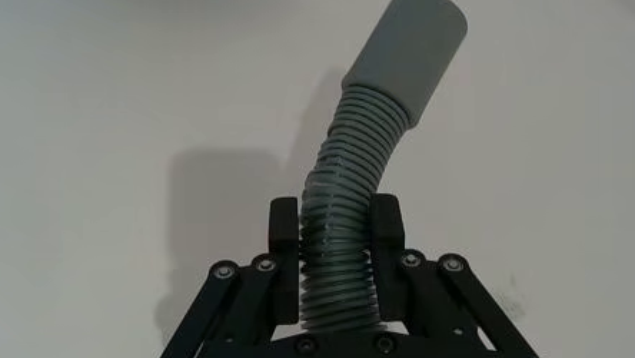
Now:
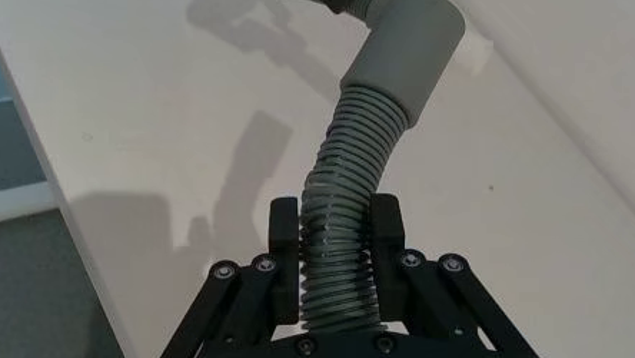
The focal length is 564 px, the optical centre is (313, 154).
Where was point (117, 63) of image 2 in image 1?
out of view
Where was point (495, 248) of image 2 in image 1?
hidden
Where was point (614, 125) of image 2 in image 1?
out of view
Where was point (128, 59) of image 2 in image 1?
out of view
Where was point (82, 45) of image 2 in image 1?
out of view
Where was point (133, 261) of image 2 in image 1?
out of view
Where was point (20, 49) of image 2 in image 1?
out of view
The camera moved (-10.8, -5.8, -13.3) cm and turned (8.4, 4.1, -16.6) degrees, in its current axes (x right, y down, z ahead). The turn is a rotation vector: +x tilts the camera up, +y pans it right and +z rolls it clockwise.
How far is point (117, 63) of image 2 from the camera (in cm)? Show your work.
In image 1: out of view, so can't triangulate
Depth by eye ≈ 39.4 cm
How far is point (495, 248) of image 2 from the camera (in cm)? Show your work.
In image 1: hidden, so can't triangulate
Depth by eye ≈ 44.0 cm
